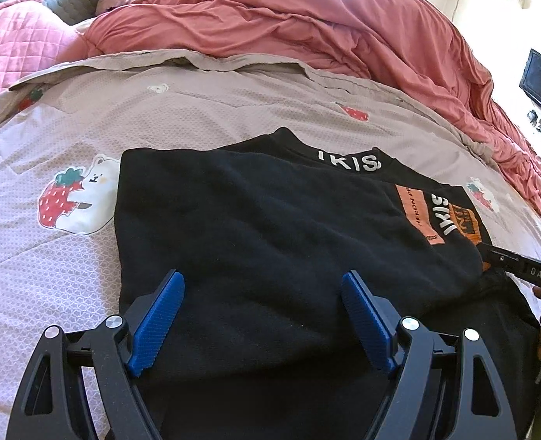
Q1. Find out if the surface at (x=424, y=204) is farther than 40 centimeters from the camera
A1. nope

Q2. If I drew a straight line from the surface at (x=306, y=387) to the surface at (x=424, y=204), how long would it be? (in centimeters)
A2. 20.6

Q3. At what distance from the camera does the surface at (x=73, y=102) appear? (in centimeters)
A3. 22.4

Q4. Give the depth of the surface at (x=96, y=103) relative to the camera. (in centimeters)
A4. 23.2

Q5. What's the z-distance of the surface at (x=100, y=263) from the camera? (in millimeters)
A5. 119

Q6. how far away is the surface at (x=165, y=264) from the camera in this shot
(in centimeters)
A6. 11.1

